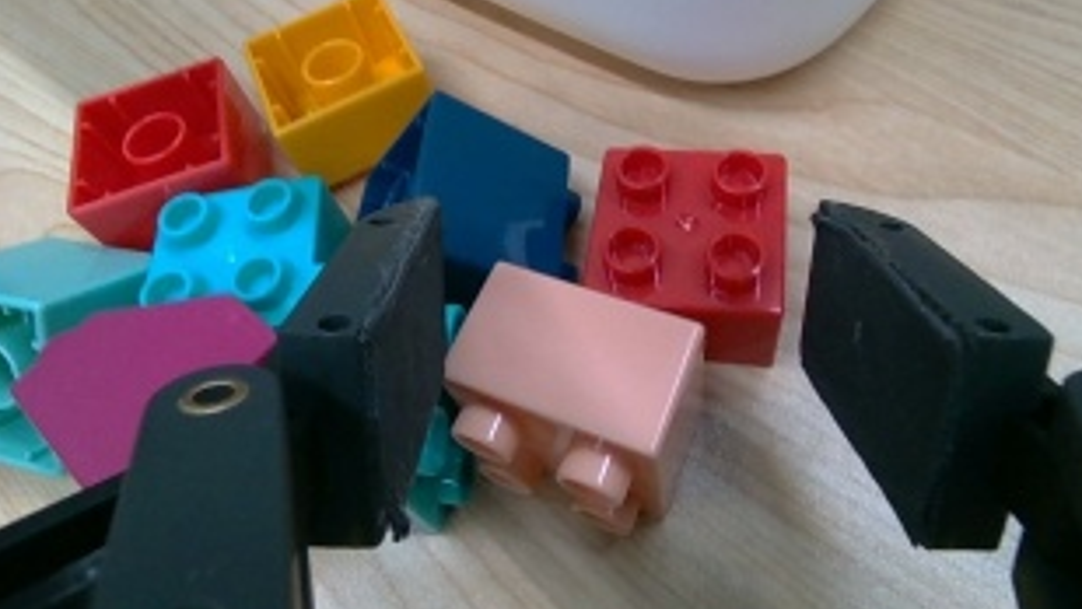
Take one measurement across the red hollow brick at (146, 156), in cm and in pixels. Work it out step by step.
Real size ~ 3.7 cm
Edge pixels: (67, 199), (243, 105)
Size in the image = sqrt((243 - 67)**2 + (199 - 105)**2) = 200 px
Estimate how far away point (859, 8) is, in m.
0.15
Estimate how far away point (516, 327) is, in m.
0.10
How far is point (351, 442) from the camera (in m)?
0.07
